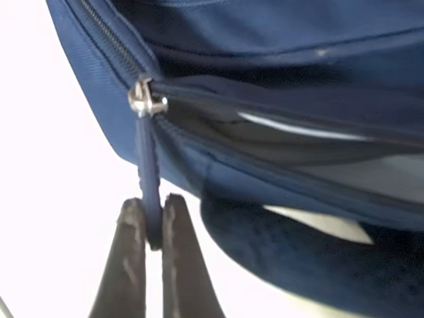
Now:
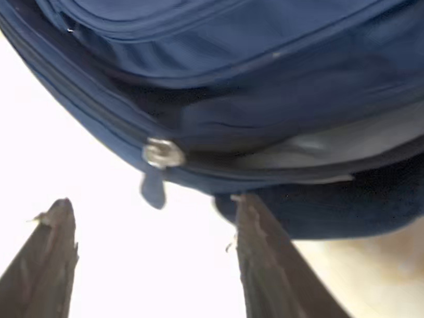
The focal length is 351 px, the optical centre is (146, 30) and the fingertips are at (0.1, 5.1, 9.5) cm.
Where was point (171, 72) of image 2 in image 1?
[185, 44]
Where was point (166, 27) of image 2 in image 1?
out of view
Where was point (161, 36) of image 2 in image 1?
[182, 3]
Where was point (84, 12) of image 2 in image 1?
out of view
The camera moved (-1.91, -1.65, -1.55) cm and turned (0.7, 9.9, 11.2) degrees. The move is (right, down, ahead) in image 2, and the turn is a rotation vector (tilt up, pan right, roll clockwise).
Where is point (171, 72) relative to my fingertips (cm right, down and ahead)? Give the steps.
Same point in image 1: (185, 44)
Lens distortion: small
With the camera's turn undone = (185, 44) rotated by (-0.7, -9.9, -11.2) degrees = (127, 46)
Shift in x = 127 - 171 = -44 px
Pixels from centre = 127 - 146 = -19 px
Depth = (focal length * move right - pixels from centre * move ahead) / shift = (351 * (-1.91) - (-19) * (-1.55)) / (-44) = (-670.41 - 29.45) / (-44) = -699.86 / (-44) = 15.9 cm
Right of the camera = (x - centre x) * depth / focal length = (171 - 146) * 15.9 / 351 = 1.1 cm
Down from the camera = (y - centre y) * depth / focal length = (72 - 30) * 15.9 / 351 = 1.9 cm
From the fingertips = (right, down, depth) - fingertips = (1.1, 1.9, 15.9) - (0.1, 5.1, 9.5) = (1.0, -3.2, 6.4) cm
Between the fingers? no
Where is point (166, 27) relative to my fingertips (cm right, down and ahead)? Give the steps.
Same point in image 1: out of view, so can't triangulate
Depth by eye ~ 15.5 cm
Right of the camera = (x - centre x) * depth / focal length = (166 - 146) * 15.5 / 351 = 0.9 cm
Down from the camera = (y - centre y) * depth / focal length = (27 - 30) * 15.5 / 351 = -0.1 cm
From the fingertips = (right, down, depth) - fingertips = (0.9, -0.1, 15.5) - (0.1, 5.1, 9.5) = (0.8, -5.2, 6.0) cm
Between the fingers? no
